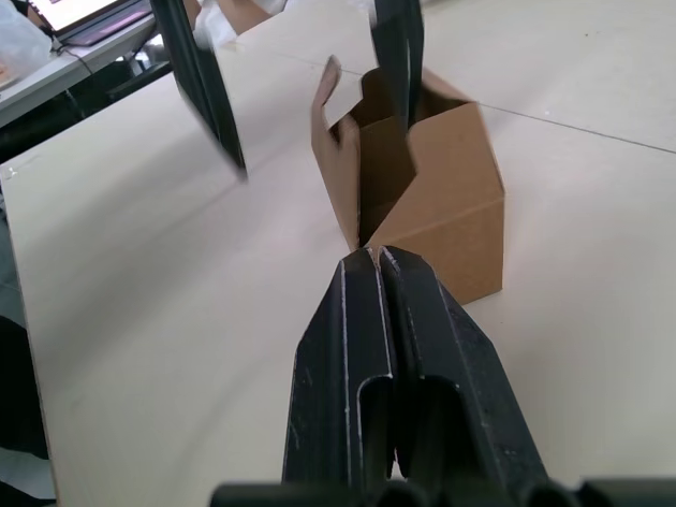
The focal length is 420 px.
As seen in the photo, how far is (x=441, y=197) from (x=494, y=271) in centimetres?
6.6

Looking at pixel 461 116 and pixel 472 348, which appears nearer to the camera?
pixel 472 348

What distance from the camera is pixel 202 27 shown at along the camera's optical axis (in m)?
0.152

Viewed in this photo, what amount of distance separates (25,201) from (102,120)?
19.3cm

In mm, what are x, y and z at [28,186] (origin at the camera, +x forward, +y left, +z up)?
(543, 402, 87)

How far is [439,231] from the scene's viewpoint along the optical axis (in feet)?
0.563

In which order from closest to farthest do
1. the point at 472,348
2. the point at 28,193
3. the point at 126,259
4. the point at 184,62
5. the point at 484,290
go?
the point at 472,348, the point at 184,62, the point at 484,290, the point at 126,259, the point at 28,193

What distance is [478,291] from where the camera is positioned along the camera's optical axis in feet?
0.715

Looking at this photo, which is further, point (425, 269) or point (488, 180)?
point (488, 180)

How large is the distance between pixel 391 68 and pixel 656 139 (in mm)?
230

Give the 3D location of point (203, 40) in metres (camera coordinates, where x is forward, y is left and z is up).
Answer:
(0.150, 0.048, 0.076)

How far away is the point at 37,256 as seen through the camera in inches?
16.09

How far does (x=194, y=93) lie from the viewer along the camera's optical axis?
151 mm

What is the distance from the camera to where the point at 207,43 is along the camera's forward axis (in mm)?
152

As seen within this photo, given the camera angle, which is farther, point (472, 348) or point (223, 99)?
point (223, 99)

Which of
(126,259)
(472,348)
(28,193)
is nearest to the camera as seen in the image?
(472,348)

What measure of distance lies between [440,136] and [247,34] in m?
0.742

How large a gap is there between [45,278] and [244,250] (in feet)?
0.670

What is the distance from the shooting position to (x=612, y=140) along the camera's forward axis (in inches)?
11.60

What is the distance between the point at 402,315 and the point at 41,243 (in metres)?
0.469

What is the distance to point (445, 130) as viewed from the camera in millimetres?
157

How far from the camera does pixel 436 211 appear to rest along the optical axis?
16.6 cm

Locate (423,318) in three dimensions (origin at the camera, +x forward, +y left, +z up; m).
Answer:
(0.068, -0.014, -0.010)
